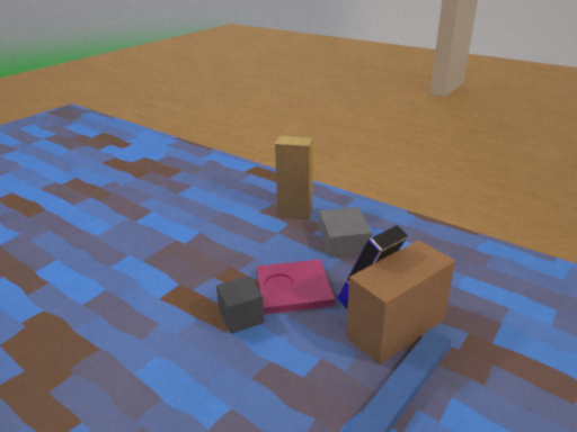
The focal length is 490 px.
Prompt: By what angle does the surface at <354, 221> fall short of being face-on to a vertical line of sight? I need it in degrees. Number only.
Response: 0

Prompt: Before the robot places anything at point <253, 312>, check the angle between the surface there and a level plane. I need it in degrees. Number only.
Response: 90

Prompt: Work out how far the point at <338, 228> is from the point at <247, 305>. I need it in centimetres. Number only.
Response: 19

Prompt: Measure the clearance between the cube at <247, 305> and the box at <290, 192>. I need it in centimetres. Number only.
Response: 20

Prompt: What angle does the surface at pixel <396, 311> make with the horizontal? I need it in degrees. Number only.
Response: 90

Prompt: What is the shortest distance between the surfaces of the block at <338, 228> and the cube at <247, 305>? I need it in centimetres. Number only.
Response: 13

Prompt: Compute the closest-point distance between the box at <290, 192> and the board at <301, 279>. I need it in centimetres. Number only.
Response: 12

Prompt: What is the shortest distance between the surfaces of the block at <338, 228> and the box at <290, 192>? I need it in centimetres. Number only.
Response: 3

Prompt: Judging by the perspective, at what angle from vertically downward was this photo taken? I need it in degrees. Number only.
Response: 59

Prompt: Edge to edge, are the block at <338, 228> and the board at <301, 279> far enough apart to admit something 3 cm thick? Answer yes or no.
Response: No

